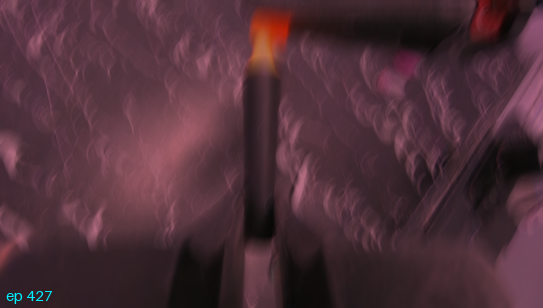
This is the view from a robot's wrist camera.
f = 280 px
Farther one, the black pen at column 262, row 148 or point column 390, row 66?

Point column 390, row 66.

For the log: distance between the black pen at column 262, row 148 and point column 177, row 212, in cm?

18.8 cm.

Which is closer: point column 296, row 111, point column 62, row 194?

Point column 62, row 194.

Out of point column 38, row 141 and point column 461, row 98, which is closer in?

Point column 38, row 141.

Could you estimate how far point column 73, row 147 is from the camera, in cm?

24.6 cm.

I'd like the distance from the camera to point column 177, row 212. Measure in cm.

26.8 cm.

